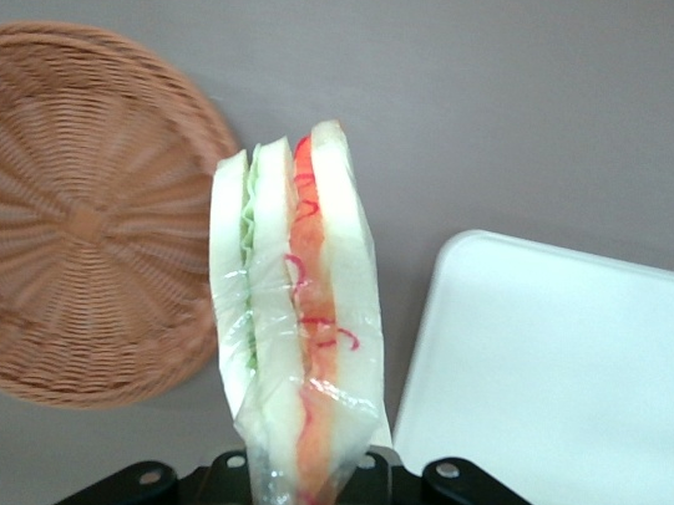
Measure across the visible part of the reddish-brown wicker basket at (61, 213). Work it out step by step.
True span ≈ 28.7 cm
Edge pixels: (89, 27), (89, 407)
Apparent span = 407 − 27 = 380 px
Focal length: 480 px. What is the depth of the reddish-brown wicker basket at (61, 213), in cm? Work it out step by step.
Depth = focal length × true span / apparent span = 480 × 28.7 / 380 = 36.3 cm
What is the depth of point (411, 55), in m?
0.40
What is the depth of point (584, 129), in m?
0.41
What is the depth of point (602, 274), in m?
0.43
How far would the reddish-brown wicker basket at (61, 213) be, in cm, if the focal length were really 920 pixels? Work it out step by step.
Depth = focal length × true span / apparent span = 920 × 28.7 / 380 = 69.5 cm
